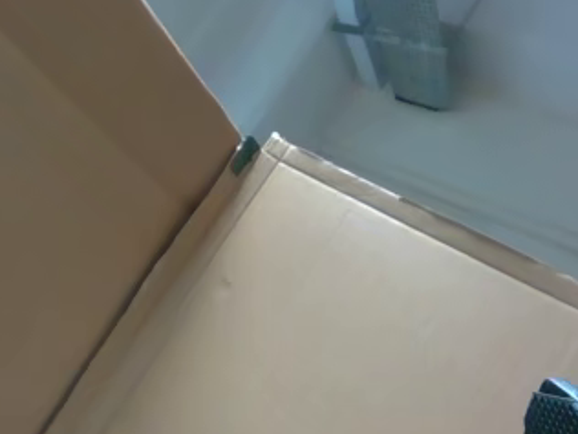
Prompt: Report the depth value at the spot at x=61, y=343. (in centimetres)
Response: 76.4 centimetres

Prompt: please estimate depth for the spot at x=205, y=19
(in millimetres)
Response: 2598 millimetres

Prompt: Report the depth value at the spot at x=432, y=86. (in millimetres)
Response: 2878 millimetres

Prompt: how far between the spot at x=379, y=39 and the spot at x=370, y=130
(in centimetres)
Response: 47.5 centimetres

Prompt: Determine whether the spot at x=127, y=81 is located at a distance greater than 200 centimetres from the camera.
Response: Nope

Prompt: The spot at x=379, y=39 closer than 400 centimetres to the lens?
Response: Yep

